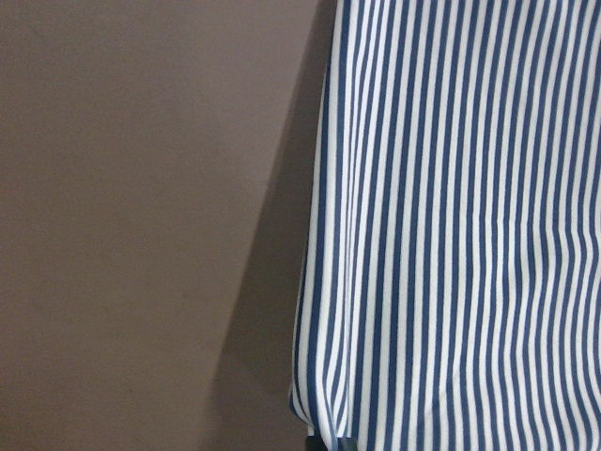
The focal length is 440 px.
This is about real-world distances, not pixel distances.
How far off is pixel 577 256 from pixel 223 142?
0.576 feet

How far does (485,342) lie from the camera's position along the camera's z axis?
20.6 centimetres

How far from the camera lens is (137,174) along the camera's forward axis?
18.2 cm

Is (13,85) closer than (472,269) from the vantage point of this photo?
Yes

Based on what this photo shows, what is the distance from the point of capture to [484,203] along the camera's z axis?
0.207 metres

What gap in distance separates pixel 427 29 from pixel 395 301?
0.123 m

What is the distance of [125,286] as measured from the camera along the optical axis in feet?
0.604

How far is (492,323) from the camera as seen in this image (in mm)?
206

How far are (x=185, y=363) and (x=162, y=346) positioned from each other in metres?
0.012

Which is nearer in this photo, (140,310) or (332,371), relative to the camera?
(332,371)

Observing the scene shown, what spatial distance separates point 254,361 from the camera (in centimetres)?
19.2

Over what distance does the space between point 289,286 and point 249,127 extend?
0.231 feet

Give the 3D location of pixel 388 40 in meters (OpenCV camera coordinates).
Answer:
(0.038, -0.082, 0.192)

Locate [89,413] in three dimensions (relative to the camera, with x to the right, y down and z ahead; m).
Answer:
(-0.090, 0.079, 0.185)

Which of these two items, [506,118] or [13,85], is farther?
[506,118]

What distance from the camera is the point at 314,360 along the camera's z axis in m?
0.155

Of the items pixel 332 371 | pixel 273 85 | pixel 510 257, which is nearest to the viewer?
pixel 332 371

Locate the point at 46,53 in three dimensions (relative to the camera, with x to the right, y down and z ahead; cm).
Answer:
(-10.2, -7.0, 17.5)

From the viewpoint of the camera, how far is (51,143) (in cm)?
17.7

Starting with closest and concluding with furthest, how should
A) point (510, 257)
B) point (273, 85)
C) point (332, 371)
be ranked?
point (332, 371)
point (273, 85)
point (510, 257)

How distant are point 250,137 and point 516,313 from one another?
0.489ft

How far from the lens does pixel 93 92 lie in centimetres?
17.8
